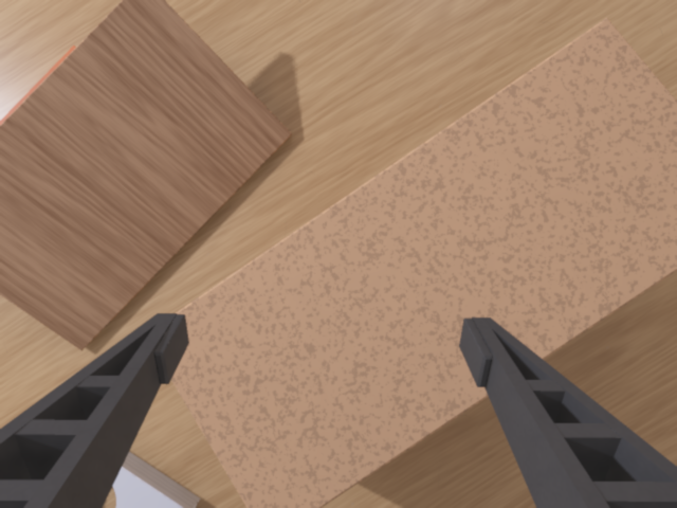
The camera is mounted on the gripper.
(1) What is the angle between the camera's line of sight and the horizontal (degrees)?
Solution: 83
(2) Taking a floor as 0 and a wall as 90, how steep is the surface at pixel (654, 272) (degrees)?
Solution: 0
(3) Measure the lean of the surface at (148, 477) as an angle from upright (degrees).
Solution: 1
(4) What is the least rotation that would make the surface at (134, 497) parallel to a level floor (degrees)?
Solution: 0
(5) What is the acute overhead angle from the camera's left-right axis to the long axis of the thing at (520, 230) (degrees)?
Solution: 34
